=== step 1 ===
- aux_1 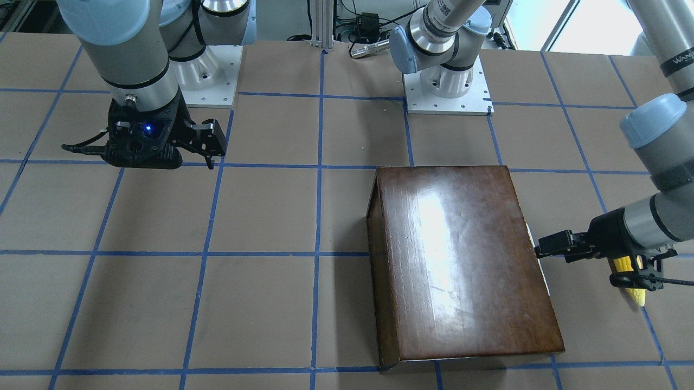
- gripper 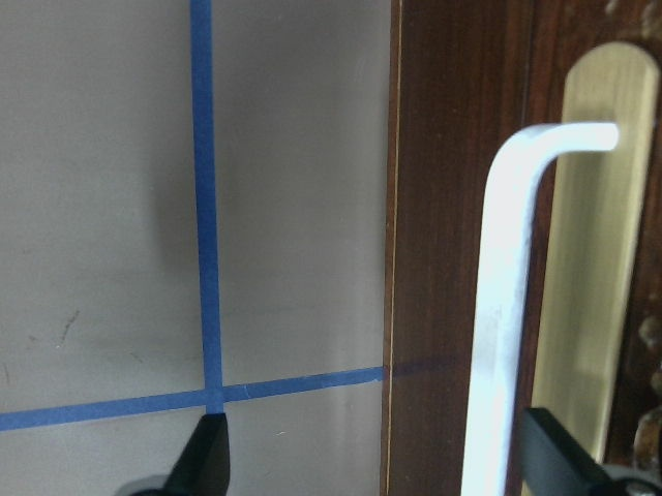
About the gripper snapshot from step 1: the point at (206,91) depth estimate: 24.2 centimeters
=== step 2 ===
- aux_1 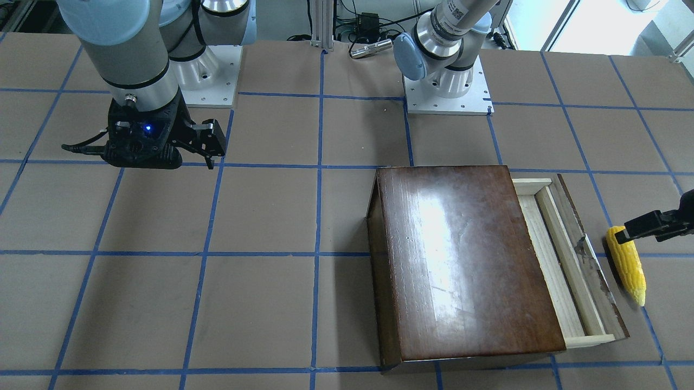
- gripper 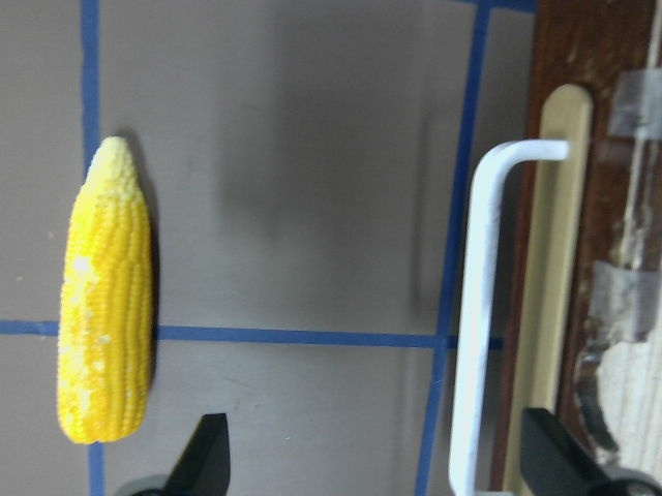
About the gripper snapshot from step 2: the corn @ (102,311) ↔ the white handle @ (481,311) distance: 20.8 centimeters
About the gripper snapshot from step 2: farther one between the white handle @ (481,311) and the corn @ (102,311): The corn
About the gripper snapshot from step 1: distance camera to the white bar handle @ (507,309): 13.4 centimeters
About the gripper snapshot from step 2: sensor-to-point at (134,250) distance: 27.8 centimeters
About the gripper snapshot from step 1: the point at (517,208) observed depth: 12.7 centimeters
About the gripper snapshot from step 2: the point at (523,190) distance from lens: 21.1 centimeters
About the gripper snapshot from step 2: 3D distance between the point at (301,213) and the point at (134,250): 10.7 centimeters
